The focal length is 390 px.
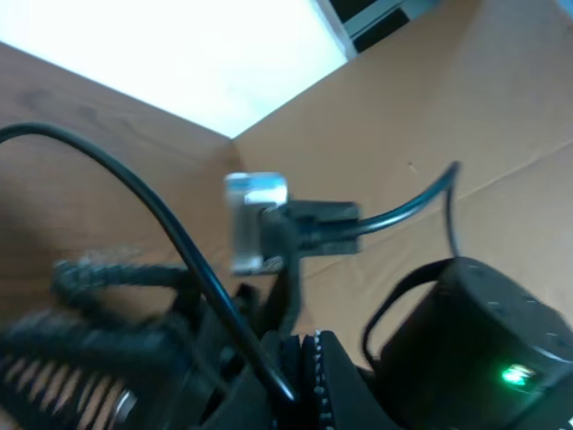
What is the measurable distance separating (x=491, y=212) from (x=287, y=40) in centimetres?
55.1

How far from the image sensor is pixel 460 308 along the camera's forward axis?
139mm

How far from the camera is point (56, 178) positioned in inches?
19.03

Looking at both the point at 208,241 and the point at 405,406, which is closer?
the point at 405,406

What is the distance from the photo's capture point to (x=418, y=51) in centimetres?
87.8

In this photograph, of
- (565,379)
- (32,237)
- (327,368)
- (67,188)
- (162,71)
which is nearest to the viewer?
(327,368)

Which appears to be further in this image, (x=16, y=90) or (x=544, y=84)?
(x=544, y=84)

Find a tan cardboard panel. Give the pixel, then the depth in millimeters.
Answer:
[488, 143], 805 millimeters

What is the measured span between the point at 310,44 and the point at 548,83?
0.498 metres

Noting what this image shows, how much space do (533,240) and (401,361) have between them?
2.485 ft

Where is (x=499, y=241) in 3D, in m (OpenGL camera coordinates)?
(0.442, -0.056, -0.785)

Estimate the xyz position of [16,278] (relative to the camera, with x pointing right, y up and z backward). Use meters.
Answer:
(-0.263, -0.062, -0.383)

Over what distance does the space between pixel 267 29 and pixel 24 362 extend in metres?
0.723

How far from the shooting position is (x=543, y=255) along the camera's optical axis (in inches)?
29.57

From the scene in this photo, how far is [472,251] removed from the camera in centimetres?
80.6

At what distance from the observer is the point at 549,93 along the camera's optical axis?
30.21 inches

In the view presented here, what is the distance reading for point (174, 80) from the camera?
2.420ft

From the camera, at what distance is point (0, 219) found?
398mm
